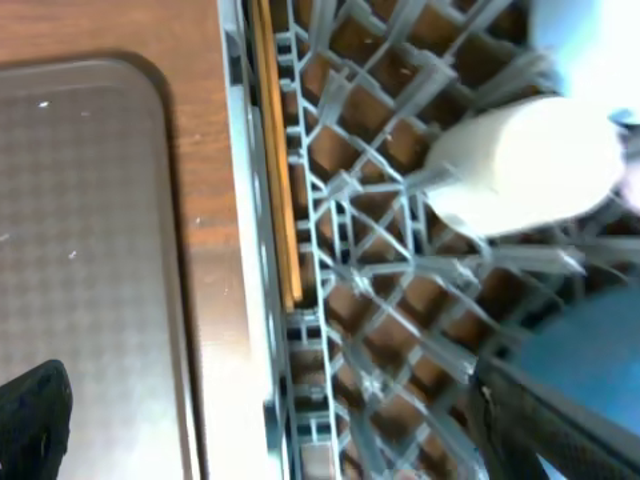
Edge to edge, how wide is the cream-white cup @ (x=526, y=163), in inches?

2.5

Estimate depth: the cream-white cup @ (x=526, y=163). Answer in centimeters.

20.6

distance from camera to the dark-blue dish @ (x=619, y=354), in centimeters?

21.1

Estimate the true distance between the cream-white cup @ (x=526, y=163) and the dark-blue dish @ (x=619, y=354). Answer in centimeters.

10.5

